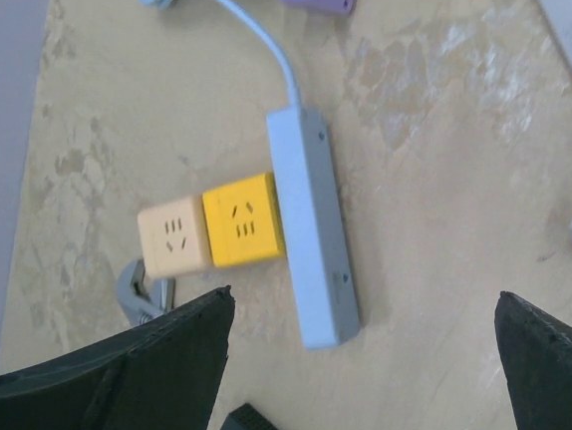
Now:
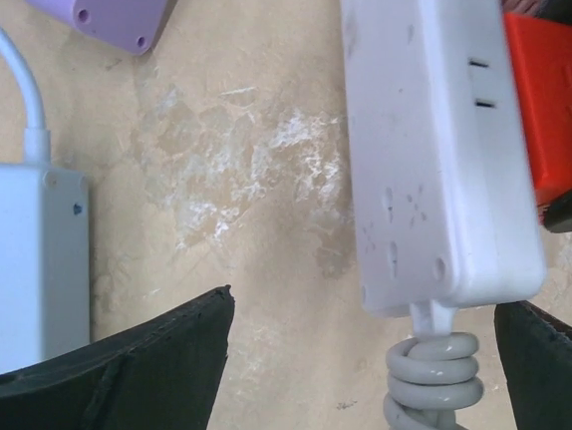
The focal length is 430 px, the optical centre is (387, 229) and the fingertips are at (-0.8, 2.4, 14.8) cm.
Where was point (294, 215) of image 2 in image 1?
[467, 104]
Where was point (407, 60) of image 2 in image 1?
out of view
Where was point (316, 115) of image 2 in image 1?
[468, 18]
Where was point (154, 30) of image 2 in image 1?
out of view
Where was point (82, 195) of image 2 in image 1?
[322, 126]
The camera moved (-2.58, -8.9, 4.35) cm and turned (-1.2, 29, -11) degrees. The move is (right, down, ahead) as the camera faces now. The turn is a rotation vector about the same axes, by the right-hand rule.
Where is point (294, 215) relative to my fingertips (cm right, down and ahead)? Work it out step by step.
In image 1: (467, 104)
Lens distortion: small
With the camera's turn undone = (467, 104) rotated by (1.2, -29, 11) degrees = (270, 88)
Disparity in y = 88 - 215 = -127 px
Pixels from centre = 88 - 229 = -141 px
Depth = (focal length * move down - pixels from centre * move ahead) / disparity = (430 * (-8.9) - (-141) * 4.35) / (-127) = (-3827 - (-613.35)) / (-127) = -3213.65 / (-127) = 25.3 cm
Right of the camera = (x - centre x) * depth / focal length = (294 - 387) * 25.3 / 430 = -5.5 cm
Down from the camera = (y - centre y) * depth / focal length = (215 - 229) * 25.3 / 430 = -0.8 cm
Offset = (right, down, depth) - fingertips = (-5.5, -0.8, 25.3) - (-0.8, 2.4, 14.8) = (-4.7, -3.2, 10.5) cm
If I closed now, would that point be between the fingertips? no
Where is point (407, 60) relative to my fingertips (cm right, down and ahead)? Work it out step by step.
In image 1: out of view, so can't triangulate
Depth by eye: about 13.0 cm
Right of the camera = (x - centre x) * depth / focal length = (407 - 387) * 13.0 / 430 = 0.6 cm
Down from the camera = (y - centre y) * depth / focal length = (60 - 229) * 13.0 / 430 = -5.1 cm
Offset = (right, down, depth) - fingertips = (0.6, -5.1, 13.0) - (-0.8, 2.4, 14.8) = (1.4, -7.5, -1.8) cm
If I closed now, would that point be between the fingertips? no
